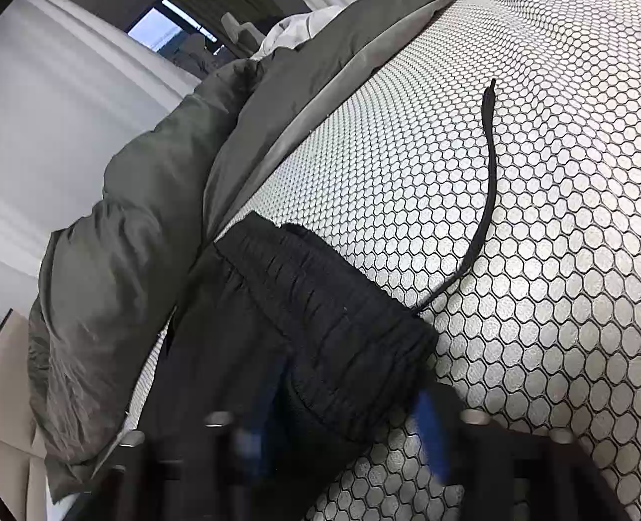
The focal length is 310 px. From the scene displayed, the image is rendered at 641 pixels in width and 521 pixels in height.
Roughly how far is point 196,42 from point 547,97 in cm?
372.8

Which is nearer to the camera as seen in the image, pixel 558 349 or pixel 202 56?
pixel 558 349

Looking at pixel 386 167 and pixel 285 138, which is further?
pixel 285 138

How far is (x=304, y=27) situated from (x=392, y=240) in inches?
40.57

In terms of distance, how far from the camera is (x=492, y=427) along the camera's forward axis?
2.62 inches

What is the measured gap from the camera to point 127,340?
1.446 ft

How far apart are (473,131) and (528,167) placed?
5.8cm

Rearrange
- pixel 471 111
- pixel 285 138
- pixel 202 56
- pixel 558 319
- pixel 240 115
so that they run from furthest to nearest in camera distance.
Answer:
pixel 202 56, pixel 240 115, pixel 285 138, pixel 471 111, pixel 558 319

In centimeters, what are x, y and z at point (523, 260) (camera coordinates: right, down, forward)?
(8.3, -0.1, 10.6)

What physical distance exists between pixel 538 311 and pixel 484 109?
147 mm

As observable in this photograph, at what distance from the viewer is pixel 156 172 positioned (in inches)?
17.38

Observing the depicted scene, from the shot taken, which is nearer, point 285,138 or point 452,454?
point 452,454

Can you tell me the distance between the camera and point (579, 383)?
2.66 inches

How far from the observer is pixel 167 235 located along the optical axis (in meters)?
0.435

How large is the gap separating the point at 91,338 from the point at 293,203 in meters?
0.442

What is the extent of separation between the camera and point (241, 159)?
429 millimetres

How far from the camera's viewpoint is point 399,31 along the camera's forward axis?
324mm

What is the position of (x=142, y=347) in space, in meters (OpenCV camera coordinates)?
(-0.321, 0.148, 0.461)

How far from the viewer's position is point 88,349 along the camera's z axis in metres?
0.424

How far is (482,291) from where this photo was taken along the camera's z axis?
11.5 cm

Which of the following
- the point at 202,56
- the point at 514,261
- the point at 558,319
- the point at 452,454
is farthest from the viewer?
the point at 202,56

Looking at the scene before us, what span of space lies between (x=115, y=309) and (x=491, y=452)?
528mm

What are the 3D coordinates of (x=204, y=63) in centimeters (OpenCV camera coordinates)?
(-127.0, -213.2, 261.6)
